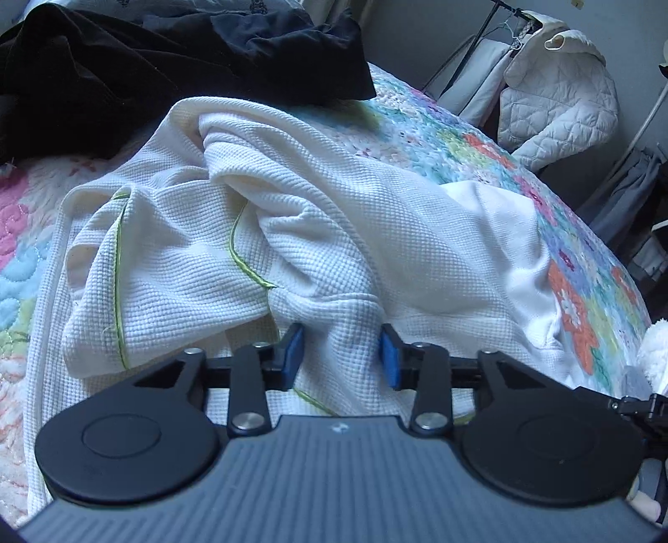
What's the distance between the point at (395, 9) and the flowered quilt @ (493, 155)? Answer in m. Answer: 1.074 meters or so.
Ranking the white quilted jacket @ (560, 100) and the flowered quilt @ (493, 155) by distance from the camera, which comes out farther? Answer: The white quilted jacket, by depth.
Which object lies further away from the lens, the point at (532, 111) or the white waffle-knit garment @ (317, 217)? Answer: The point at (532, 111) is deeper.
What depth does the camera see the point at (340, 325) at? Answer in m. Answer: I'd say 0.140 meters.
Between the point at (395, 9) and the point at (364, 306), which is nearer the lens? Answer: The point at (364, 306) sits closer.
